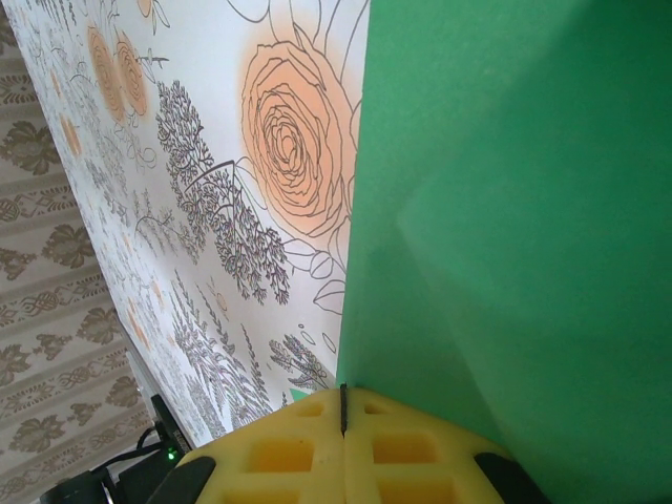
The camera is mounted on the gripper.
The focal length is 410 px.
What is the direct line distance between the paper @ (504, 211) and point (20, 281)?

Estimated: 69.1 cm.

Compare point (235, 95) with point (343, 89): which one is closer to the camera?

Should be point (343, 89).

How far are point (79, 40) and point (343, 89) from each other?

I get 20.0 cm.

How much larger is the depth of point (352, 353) than that of the paper @ (504, 211)?

Just about 3.8 cm.

Which is closer: point (275, 258), point (20, 281)?

Point (275, 258) is in front.

